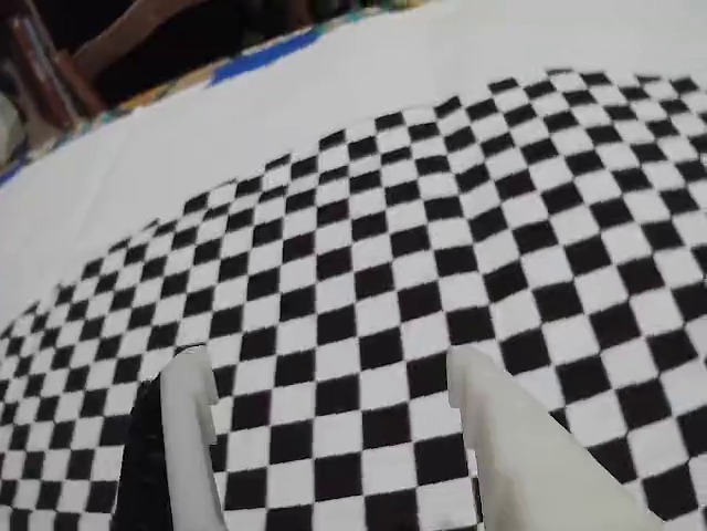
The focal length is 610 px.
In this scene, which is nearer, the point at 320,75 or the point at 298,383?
the point at 298,383

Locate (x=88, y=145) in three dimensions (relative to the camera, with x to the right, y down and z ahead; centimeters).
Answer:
(-32.2, -12.0, 54.7)

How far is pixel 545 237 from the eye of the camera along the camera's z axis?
28.2 cm

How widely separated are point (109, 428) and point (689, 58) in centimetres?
43.2

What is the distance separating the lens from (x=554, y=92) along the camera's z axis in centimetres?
36.5

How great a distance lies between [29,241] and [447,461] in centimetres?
42.0

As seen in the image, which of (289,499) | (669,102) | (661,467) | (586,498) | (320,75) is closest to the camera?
(586,498)

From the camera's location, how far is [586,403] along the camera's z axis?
0.711 feet

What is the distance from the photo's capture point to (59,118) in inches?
42.39

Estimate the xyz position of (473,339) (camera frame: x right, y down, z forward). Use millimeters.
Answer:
(32, 33, 254)

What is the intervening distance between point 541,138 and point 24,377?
35.3 cm

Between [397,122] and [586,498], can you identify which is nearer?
[586,498]

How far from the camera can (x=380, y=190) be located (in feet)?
1.12

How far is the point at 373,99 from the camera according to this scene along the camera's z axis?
424 mm

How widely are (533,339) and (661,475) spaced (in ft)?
0.28

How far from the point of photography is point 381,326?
0.27 metres

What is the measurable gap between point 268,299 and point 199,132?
234mm

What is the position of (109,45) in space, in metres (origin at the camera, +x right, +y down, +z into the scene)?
(-0.380, -0.284, 0.668)

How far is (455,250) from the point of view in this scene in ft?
0.96

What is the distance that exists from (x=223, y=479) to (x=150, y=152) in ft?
1.12

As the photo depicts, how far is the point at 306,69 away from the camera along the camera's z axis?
1.637 feet

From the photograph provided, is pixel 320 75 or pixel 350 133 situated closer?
pixel 350 133

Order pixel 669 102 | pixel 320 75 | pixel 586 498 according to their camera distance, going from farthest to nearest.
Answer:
pixel 320 75 > pixel 669 102 > pixel 586 498
